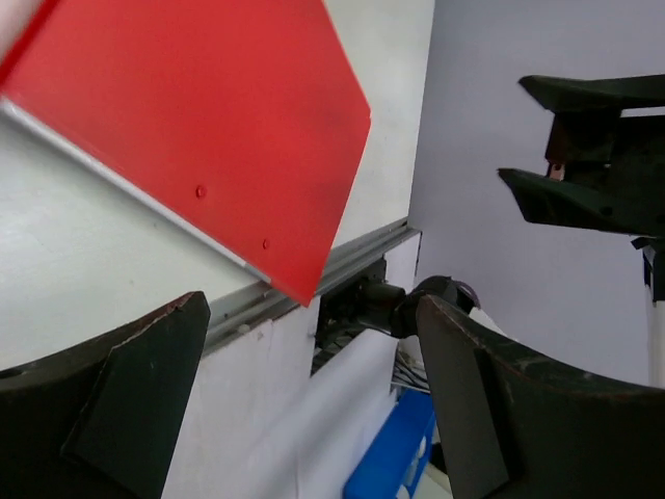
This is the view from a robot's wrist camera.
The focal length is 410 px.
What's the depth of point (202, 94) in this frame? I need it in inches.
9.8 in
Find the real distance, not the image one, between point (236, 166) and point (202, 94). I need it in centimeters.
5.6 cm
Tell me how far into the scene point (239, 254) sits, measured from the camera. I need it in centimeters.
30.7 cm
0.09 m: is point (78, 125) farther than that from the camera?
Yes
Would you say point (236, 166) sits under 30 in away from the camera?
Yes
